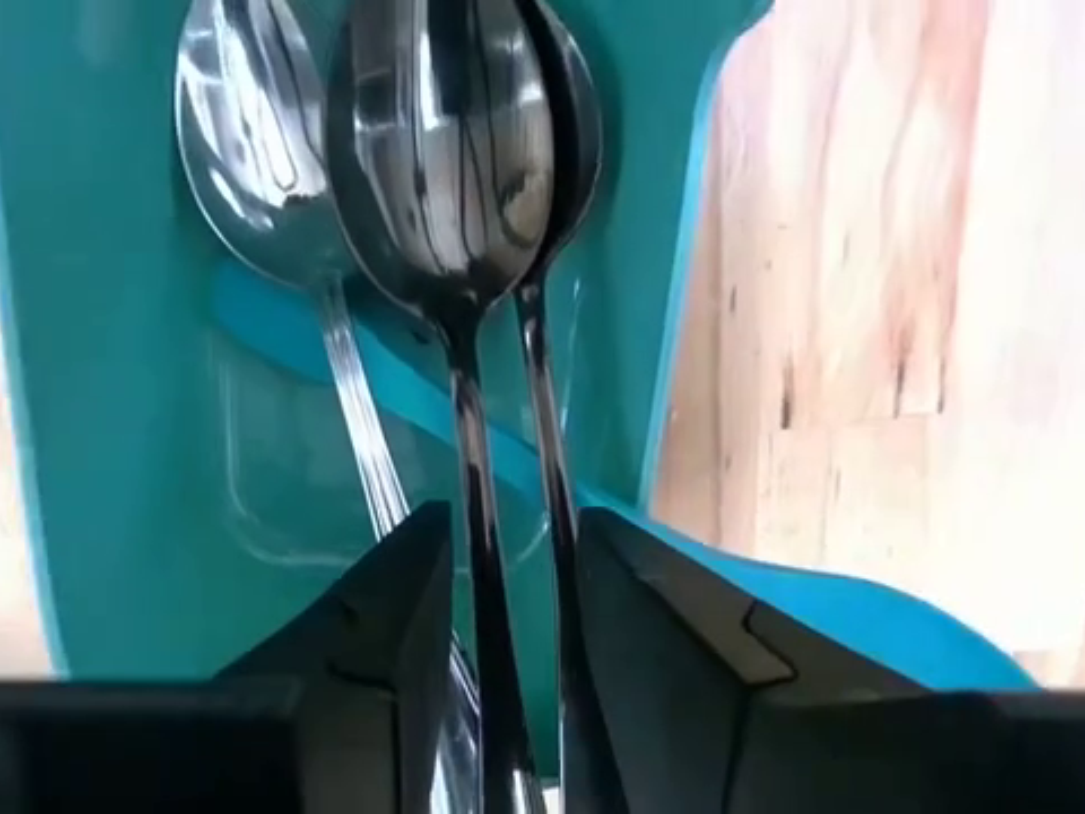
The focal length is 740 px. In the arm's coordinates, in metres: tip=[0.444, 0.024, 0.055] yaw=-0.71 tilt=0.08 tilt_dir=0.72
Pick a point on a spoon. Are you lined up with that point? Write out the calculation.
Spoon: at (437, 125)
Spot straight below the gripper: (504, 464)
Gap right in the picture ~ -0.013 m
Gap up in the picture ~ 0.059 m
Picture right, in the arm's axes = (cos(yaw), sin(yaw)) = (cos(-0.71), sin(-0.71)) = (0.758, -0.652)
Picture up, in the arm's axes = (-sin(yaw), cos(yaw)) = (0.652, 0.758)
Move = gap right * picture right + gap up * picture up = -0.013 * (0.758, -0.652) + 0.059 * (0.652, 0.758) = (0.029, 0.053) m
New position = tip + move = (0.444, 0.024) + (0.029, 0.053) = (0.473, 0.077) m
Distance to move = sqrt(0.029**2 + 0.053**2) = 0.060 m
Lined up (within 0.02 m)? 0.060 >= 0.02, so no
